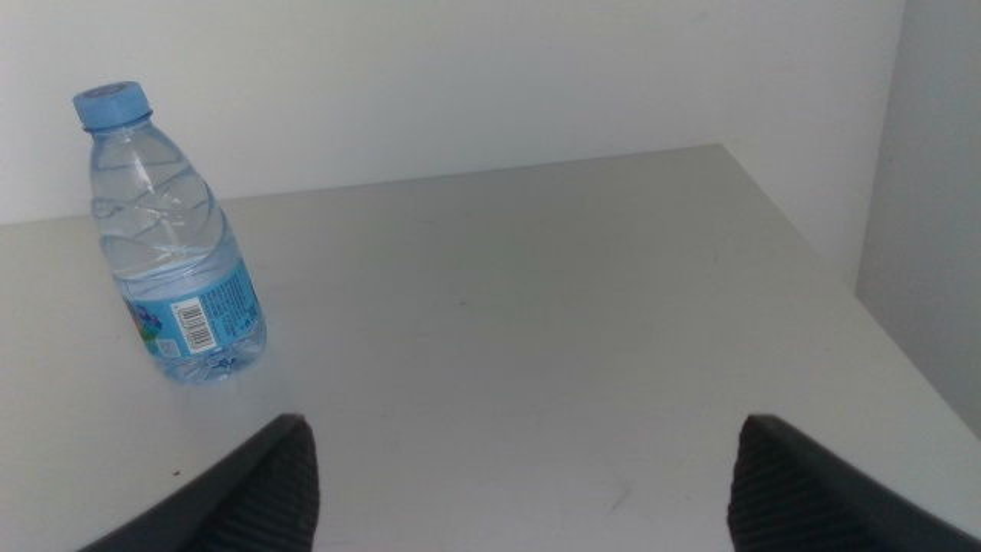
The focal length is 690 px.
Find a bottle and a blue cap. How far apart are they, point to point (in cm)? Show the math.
Bottle: at (169, 243), depth ≈ 35.6 cm
Blue cap: at (111, 106), depth ≈ 33.0 cm
Offset in the image plane ≈ 6.5 cm
Depth offset = 35.6 - 33.0 = 2.6 cm
Straight-line distance = √(offset in the image plane² + depth offset²) = √(6.5² + 2.6²) = 7.0 cm
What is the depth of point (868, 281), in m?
0.686
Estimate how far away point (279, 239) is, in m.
0.550
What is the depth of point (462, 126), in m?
0.602
